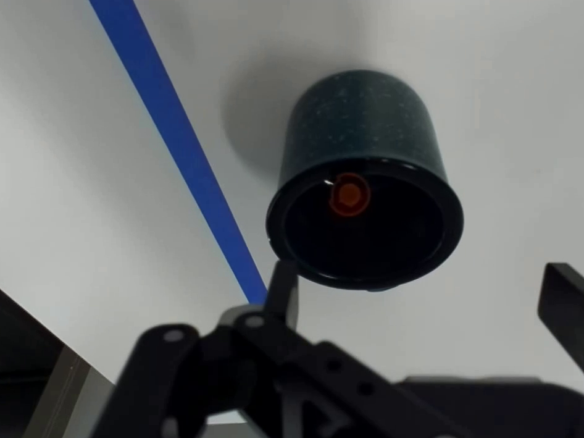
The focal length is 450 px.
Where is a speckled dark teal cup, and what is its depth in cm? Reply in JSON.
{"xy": [360, 136], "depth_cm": 22.2}
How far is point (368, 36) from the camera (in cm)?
25.8
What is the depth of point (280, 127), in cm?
30.3
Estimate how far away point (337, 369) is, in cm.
9.0
